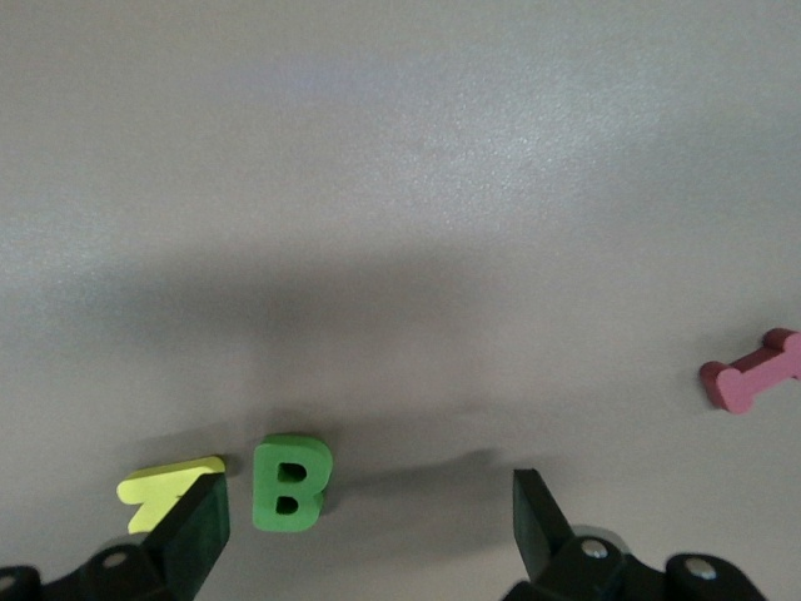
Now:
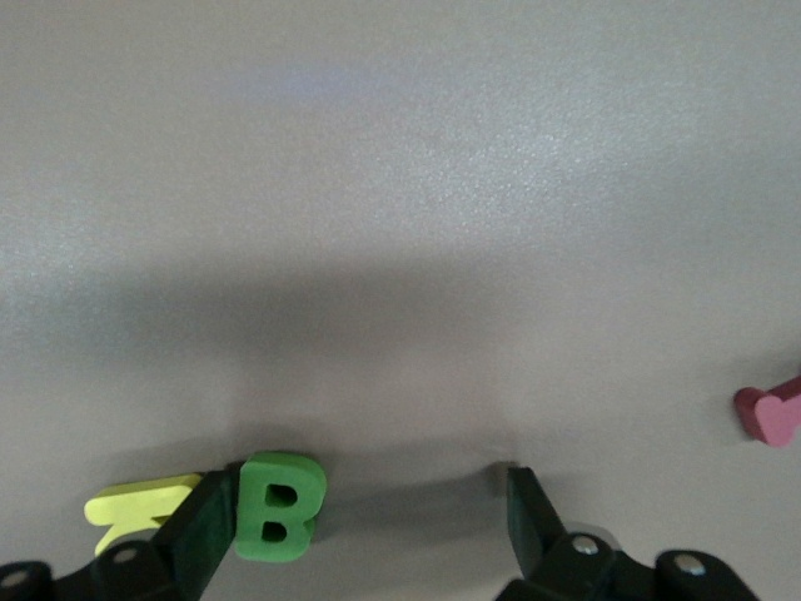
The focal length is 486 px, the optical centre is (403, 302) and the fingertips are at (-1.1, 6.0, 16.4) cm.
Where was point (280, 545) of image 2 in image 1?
[293, 517]
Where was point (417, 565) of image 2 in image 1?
[418, 532]
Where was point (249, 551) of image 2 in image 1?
[266, 523]
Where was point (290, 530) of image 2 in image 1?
[301, 503]
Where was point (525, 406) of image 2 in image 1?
[509, 385]
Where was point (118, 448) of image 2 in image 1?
[143, 435]
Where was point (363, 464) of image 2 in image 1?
[365, 442]
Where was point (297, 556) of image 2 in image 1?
[308, 526]
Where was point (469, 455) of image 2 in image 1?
[461, 431]
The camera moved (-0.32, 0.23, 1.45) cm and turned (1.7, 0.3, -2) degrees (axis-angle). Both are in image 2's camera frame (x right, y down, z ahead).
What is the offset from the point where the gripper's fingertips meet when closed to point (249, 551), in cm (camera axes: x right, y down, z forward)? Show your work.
Match in image 1: (266, 523)
Lens distortion: small
Corrected for the turn = (266, 523) rotated by (-1.7, -0.3, 2) degrees = (253, 536)
Parallax in y = 536 − 551 = -15 px
Pixels from centre = 536 − 302 = 234 px
Depth = (focal length × move down − pixels from centre × move ahead) / parallax = (486 × 0.23 − 234 × 1.45) / (-15) = (111.78 − 339.3) / (-15) = -227.52 / (-15) = 15.2 cm
Right of the camera = (x − centre x) × depth / focal length = (249 − 403) × 15.2 / 486 = -4.8 cm
Down from the camera = (y − centre y) × depth / focal length = (551 − 302) × 15.2 / 486 = 7.8 cm
From the fingertips = (right, down, depth) − fingertips = (-4.8, 7.8, 15.2) − (-1.1, 6.0, 16.4) = (-3.7, 1.8, -1.2) cm
Would the fingertips close on that exact spot? maybe
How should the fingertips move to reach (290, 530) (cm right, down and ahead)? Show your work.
Match in image 1: (301, 503)
Lens distortion: small
Corrected for the turn = (301, 503) rotated by (-1.7, -0.3, 2) degrees = (290, 517)
Parallax in y = 517 − 530 = -13 px
Pixels from centre = 517 − 302 = 215 px
Depth = (focal length × move down − pixels from centre × move ahead) / parallax = (486 × 0.23 − 215 × 1.45) / (-13) = (111.78 − 311.75) / (-13) = -199.97 / (-13) = 15.4 cm
Right of the camera = (x − centre x) × depth / focal length = (290 − 403) × 15.4 / 486 = -3.6 cm
Down from the camera = (y − centre y) × depth / focal length = (530 − 302) × 15.4 / 486 = 7.2 cm
From the fingertips = (right, down, depth) − fingertips = (-3.6, 7.2, 15.4) − (-1.1, 6.0, 16.4) = (-2.5, 1.2, -1.0) cm
Would the fingertips close on that exact spot? maybe
